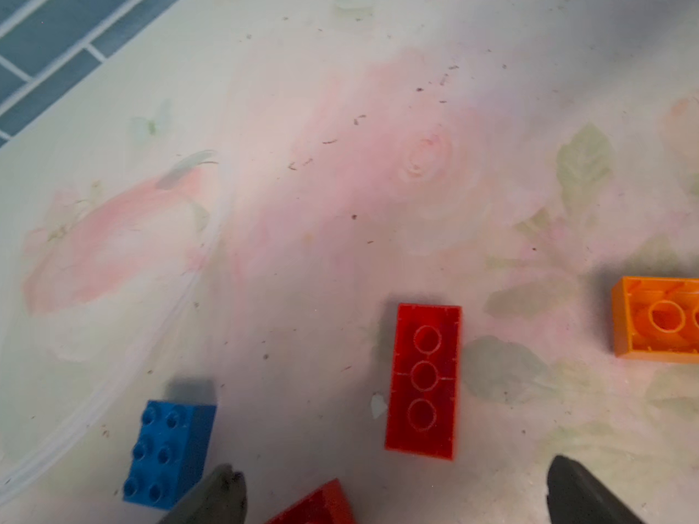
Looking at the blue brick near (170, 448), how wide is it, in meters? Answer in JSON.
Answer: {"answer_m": 0.037}
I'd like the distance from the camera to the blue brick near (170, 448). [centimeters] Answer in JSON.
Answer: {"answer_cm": 19.0}
